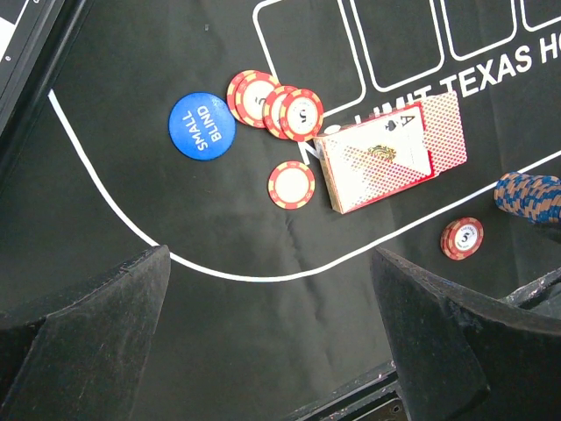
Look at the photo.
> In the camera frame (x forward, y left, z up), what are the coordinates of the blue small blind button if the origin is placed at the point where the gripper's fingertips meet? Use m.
0.106, 0.052, 0.083
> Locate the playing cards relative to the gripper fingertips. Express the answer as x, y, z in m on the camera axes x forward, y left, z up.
0.130, -0.093, 0.059
